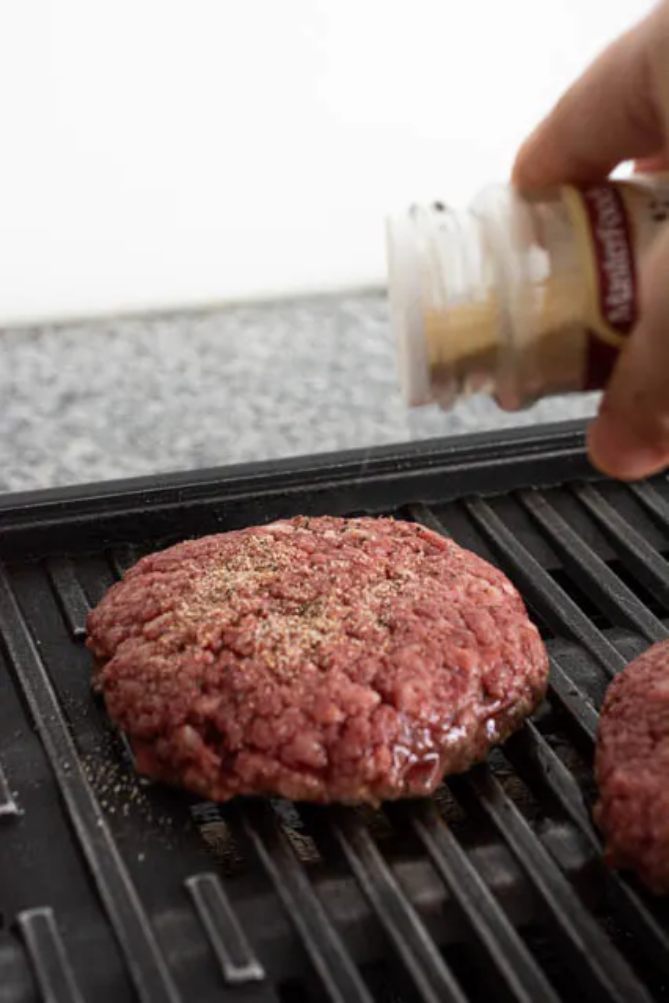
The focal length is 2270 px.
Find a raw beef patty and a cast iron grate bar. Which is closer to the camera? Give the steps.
Raw beef patty: pixel (314, 661), depth ≈ 53.3 cm
Cast iron grate bar: pixel (544, 589), depth ≈ 60.2 cm
Depths: 53.3 < 60.2
Closer to the camera: raw beef patty
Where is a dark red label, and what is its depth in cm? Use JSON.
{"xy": [613, 258], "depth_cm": 47.7}
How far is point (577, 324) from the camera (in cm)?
48.1
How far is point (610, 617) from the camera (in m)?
0.60
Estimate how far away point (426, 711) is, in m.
0.53
